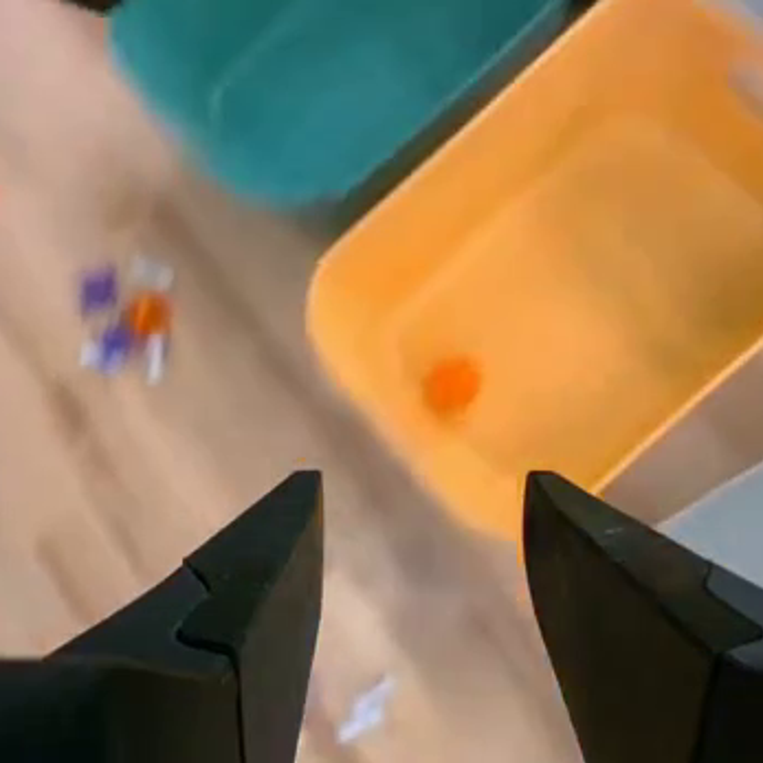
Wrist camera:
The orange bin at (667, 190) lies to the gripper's right.
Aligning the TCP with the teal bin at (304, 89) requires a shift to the left.
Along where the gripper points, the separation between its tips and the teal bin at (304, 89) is 12.6 inches.
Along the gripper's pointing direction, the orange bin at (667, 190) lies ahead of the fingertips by 9.9 inches.
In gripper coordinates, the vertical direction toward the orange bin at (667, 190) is up.
